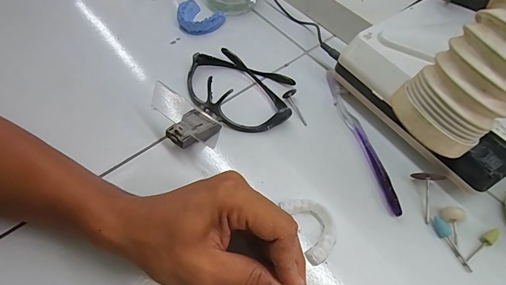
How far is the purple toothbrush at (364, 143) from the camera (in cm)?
34.5
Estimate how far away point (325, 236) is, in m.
0.284
